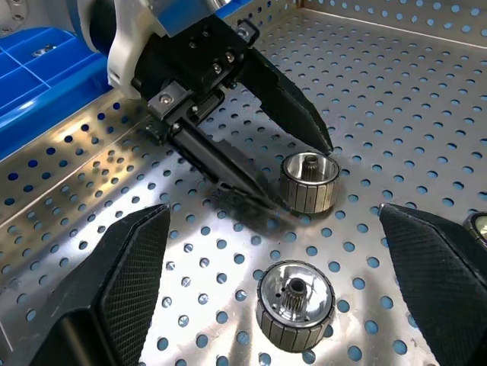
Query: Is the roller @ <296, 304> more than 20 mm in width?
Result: yes
